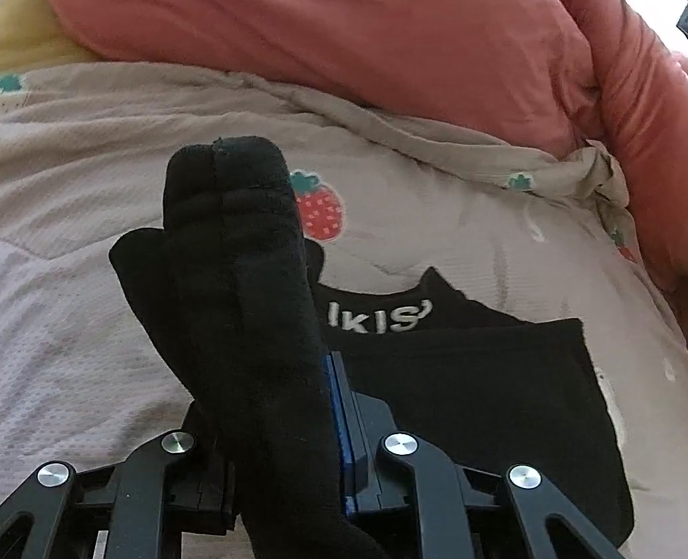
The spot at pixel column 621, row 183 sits 47.8 centimetres from the camera.
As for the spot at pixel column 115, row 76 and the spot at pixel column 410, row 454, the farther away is the spot at pixel column 115, row 76.
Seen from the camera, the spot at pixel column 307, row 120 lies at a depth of 39.5 centimetres.
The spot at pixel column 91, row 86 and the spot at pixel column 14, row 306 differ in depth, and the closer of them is the spot at pixel column 14, row 306.
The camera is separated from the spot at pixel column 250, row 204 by 8.5 centimetres.
